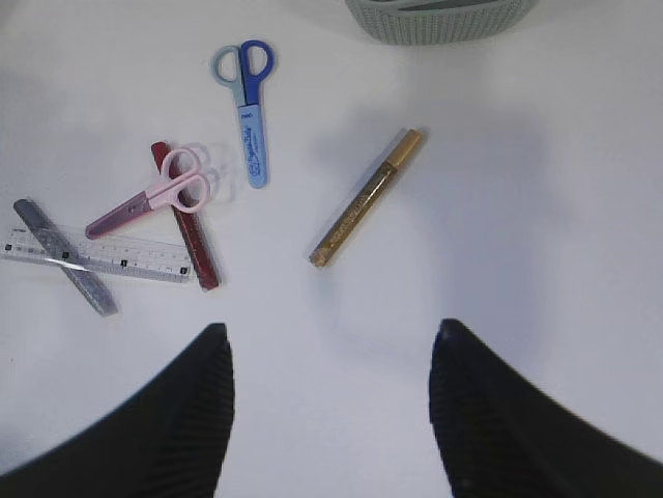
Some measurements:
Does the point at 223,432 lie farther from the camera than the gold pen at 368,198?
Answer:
No.
